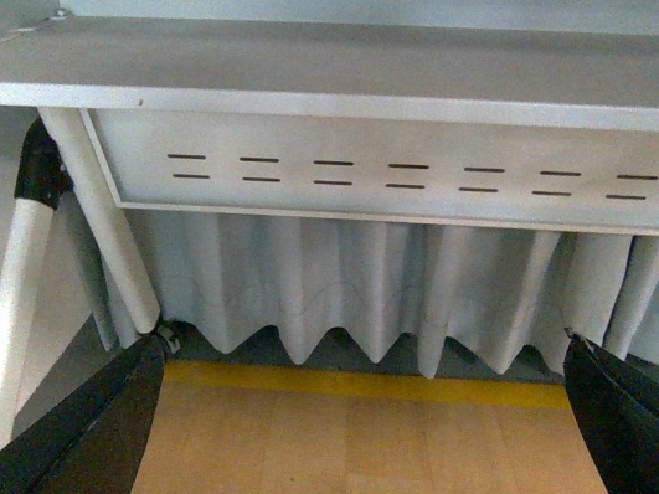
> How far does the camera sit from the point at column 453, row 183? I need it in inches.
21.7 inches
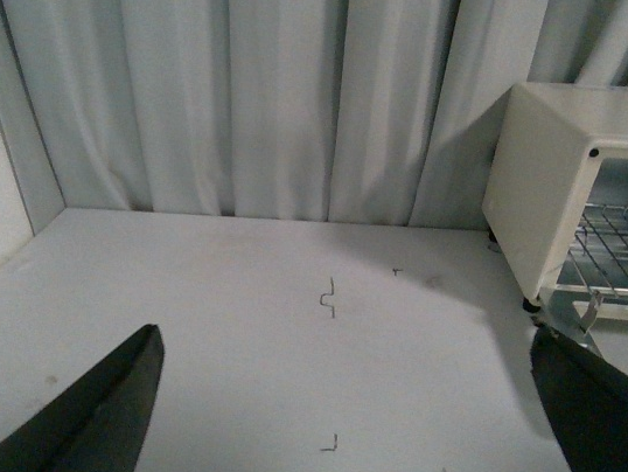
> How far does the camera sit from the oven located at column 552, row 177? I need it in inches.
17.5 inches
